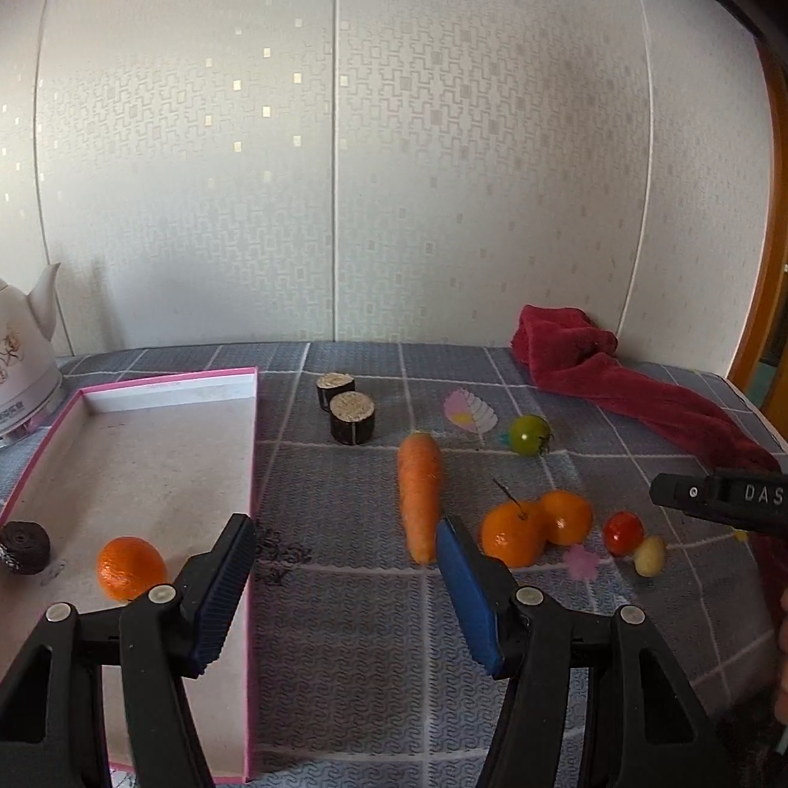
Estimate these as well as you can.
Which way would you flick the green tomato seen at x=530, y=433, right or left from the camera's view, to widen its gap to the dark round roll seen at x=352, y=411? right
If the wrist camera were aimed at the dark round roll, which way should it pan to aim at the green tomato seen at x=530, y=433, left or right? right
